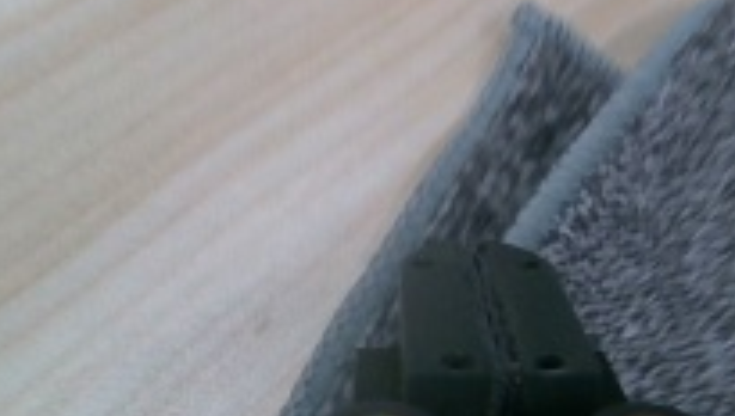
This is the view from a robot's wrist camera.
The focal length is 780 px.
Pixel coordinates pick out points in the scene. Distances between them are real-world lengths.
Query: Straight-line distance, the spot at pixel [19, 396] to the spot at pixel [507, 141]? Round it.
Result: That's roughly 9 cm.
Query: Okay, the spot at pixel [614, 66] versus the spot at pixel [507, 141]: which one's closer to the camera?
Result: Looks like the spot at pixel [507, 141].
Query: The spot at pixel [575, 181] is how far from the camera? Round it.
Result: About 13 cm.
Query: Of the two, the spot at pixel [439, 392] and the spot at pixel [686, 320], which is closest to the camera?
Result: Going with the spot at pixel [439, 392].
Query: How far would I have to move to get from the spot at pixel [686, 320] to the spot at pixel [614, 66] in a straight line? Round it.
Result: That's roughly 6 cm.
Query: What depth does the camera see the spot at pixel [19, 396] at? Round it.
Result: Maybe 11 cm.
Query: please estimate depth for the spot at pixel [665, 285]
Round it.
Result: Approximately 12 cm.
